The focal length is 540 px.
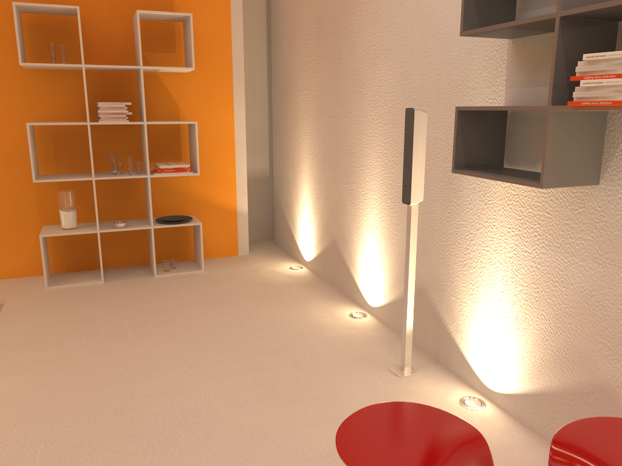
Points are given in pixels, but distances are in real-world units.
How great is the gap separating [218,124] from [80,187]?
123 centimetres

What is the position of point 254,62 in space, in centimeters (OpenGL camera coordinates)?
(-54, 162, -512)

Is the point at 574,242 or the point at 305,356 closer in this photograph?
the point at 574,242

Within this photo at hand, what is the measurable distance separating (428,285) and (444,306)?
0.17 metres

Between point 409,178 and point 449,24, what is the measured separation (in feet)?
2.46

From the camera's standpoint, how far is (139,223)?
14.1 ft

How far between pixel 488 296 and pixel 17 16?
11.5 feet

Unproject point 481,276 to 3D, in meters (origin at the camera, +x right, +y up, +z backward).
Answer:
(0.78, -0.20, -2.46)

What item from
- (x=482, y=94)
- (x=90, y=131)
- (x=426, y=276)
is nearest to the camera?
(x=482, y=94)

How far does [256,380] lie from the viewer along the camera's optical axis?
266cm

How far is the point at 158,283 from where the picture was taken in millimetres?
4140

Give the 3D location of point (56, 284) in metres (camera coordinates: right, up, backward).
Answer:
(-1.92, -0.39, -4.07)

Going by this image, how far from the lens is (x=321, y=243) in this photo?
422 centimetres

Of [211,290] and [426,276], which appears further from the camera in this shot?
[211,290]

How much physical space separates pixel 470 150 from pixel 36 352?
2508mm

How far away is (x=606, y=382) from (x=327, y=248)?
8.04 ft

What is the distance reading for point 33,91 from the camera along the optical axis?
4.05m

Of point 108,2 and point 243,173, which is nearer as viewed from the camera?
point 108,2

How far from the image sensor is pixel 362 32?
332 cm

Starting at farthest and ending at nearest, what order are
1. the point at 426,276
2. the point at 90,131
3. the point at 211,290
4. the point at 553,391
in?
the point at 90,131 > the point at 211,290 > the point at 426,276 > the point at 553,391

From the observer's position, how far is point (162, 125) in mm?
4453

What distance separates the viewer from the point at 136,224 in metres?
4.29

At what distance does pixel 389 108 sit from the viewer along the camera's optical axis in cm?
310
